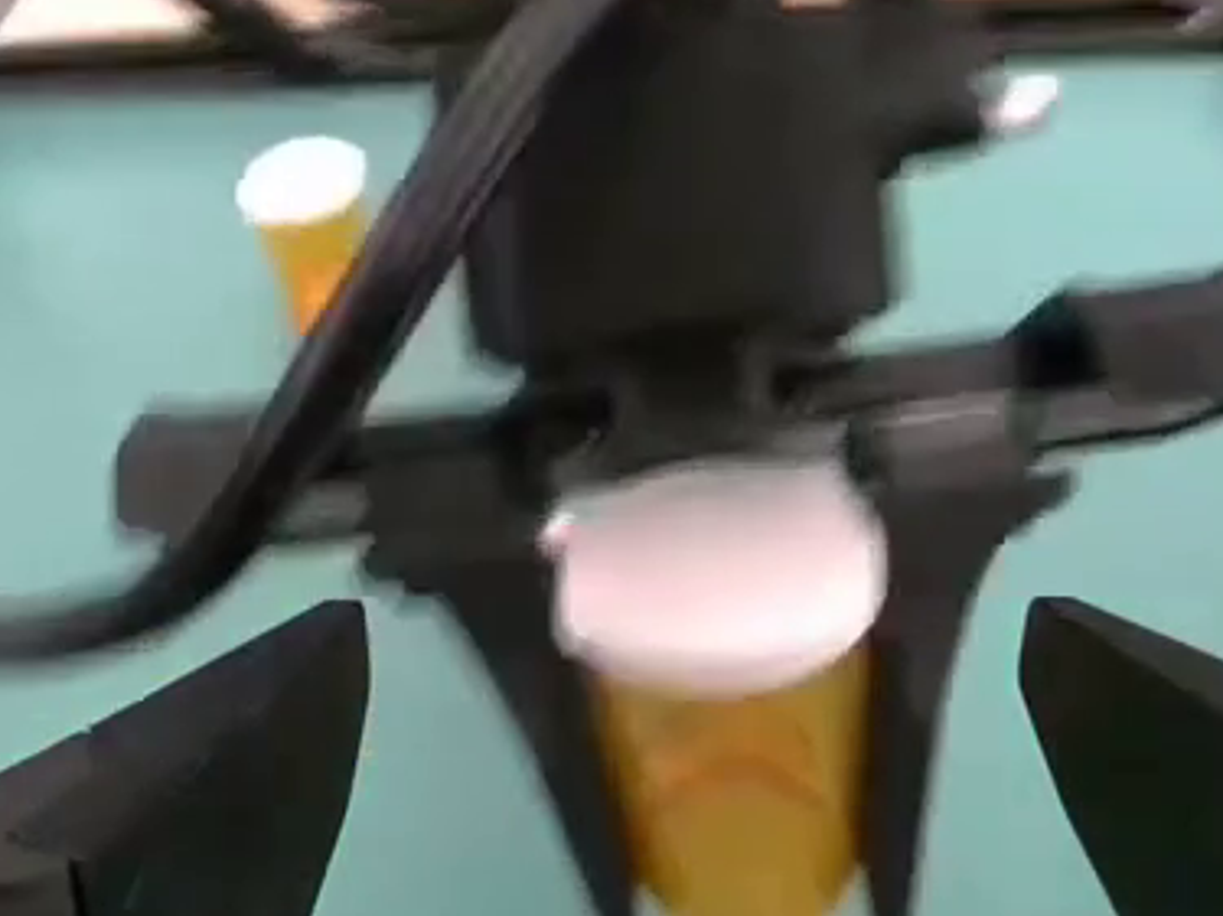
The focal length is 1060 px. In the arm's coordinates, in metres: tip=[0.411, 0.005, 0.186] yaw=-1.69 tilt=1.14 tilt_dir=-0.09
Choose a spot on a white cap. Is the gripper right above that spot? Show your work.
White cap: at (722, 555)
Where the gripper would land: (684, 906)
Offset right in the image ≈ 0.005 m
Offset up in the image ≈ 0.022 m
Image right, in the arm's axes = (cos(yaw), sin(yaw)) = (cos(-1.69), sin(-1.69)) = (-0.119, -0.993)
Image up, in the arm's axes = (-sin(yaw), cos(yaw)) = (0.993, -0.119)
Move = offset right × image right + offset up × image up = 0.005 × (-0.119, -0.993) + 0.022 × (0.993, -0.119) = (0.021, -0.008) m
New position = tip + move = (0.411, 0.005) + (0.021, -0.008) = (0.432, -0.003) m
Distance to move = √(0.021² + (-0.008)²) = 0.022 m
Lined up (within 0.02 m)? 0.022 ≥ 0.02, so no
